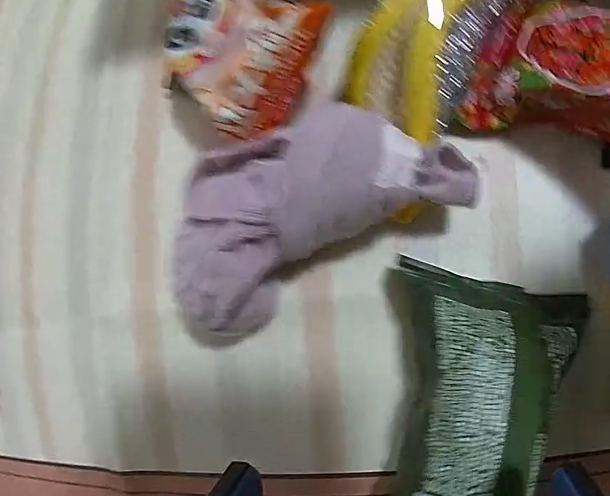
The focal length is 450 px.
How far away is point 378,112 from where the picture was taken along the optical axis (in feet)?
0.473

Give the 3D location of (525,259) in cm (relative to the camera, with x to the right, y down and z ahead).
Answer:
(8.2, 0.2, 15.3)

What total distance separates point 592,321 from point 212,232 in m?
0.149

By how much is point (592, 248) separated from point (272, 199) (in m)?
0.122

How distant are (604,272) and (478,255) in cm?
5.2

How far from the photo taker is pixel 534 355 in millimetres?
120

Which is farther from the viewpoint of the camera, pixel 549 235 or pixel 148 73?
pixel 148 73

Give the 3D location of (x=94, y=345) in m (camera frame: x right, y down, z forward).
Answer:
(-0.100, 0.039, 0.189)

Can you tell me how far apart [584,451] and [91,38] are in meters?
0.318

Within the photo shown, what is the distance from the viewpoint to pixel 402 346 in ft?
0.525

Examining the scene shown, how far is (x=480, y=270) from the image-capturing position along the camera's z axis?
0.157 m

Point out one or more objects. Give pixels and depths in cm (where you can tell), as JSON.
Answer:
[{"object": "orange snack bag", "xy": [249, 46]}, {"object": "green scouring-pad pack", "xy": [477, 403], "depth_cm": 12.0}, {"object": "lilac cloth", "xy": [292, 208], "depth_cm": 15.4}]

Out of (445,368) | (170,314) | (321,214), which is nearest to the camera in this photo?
(445,368)

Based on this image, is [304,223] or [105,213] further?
[105,213]

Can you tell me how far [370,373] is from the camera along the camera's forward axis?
0.161 m

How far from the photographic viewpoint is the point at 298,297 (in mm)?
170

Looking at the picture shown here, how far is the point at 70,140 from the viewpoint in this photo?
0.204 m

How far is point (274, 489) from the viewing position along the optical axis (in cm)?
16.4
